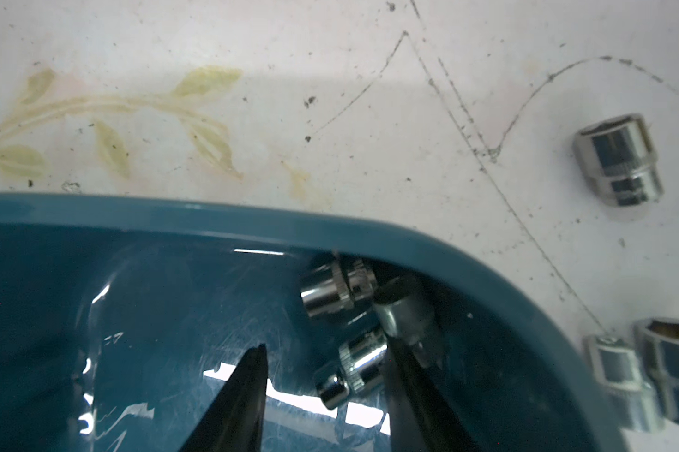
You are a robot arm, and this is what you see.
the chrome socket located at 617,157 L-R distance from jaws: right 0.094 m
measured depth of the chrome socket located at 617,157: 0.100 m
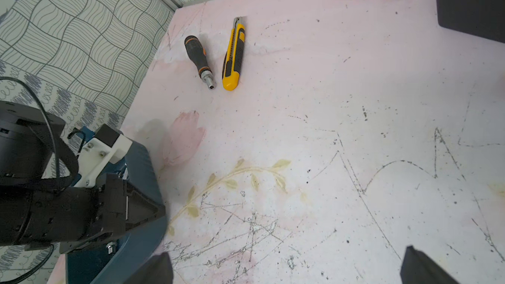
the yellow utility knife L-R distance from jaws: left 0.092 m
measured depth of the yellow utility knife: 0.471 m
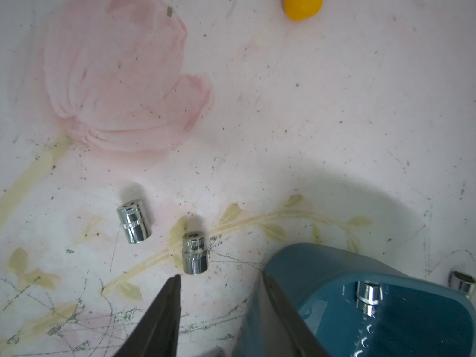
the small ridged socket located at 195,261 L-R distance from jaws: left 0.019 m
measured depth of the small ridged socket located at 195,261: 0.151 m
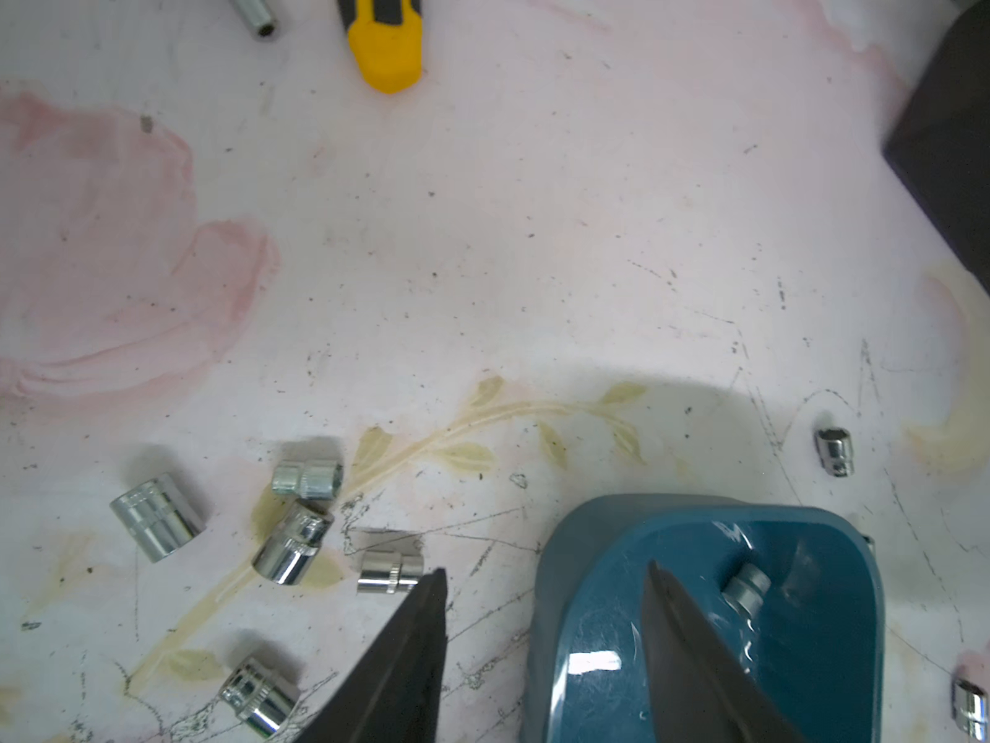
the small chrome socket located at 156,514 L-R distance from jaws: left 0.140 m
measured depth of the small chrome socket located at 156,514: 0.150 m
